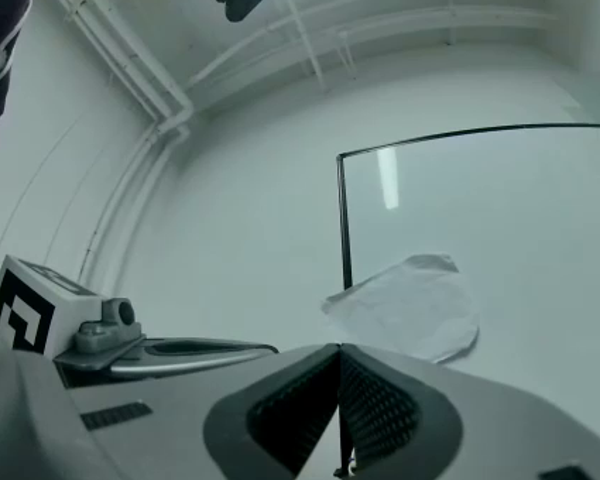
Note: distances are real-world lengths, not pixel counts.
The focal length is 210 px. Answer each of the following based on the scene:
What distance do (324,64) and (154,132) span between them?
1.707 metres

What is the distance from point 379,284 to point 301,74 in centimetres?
233.4

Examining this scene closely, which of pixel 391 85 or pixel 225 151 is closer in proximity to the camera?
pixel 391 85

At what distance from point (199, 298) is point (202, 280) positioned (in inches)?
4.03

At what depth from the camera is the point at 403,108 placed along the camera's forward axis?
1141 millimetres

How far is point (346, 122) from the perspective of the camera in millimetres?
1279

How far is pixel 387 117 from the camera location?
1.151m

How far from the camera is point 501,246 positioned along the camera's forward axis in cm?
33.9

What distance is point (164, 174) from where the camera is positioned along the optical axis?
1.796m

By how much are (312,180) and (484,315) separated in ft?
3.320

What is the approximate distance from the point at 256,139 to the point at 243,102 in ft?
3.240

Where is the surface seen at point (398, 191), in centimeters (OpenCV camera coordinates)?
(25.7, -13.0, 51.3)

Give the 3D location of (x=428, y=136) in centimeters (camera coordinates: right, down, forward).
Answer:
(39.0, -33.0, 54.9)

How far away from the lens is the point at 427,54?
138.4 cm

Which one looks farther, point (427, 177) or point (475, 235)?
point (427, 177)

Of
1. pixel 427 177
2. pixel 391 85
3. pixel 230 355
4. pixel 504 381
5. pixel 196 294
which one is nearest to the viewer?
pixel 230 355

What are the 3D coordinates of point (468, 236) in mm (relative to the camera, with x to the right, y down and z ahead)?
(371, -8, 385)

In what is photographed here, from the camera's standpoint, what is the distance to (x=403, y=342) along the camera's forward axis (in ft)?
1.177

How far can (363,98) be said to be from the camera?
134.8 centimetres

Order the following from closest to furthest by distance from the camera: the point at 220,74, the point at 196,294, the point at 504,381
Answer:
the point at 504,381, the point at 196,294, the point at 220,74

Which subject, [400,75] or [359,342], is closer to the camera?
[359,342]

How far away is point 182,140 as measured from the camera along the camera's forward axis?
179.4 cm

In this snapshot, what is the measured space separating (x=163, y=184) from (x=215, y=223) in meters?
0.919
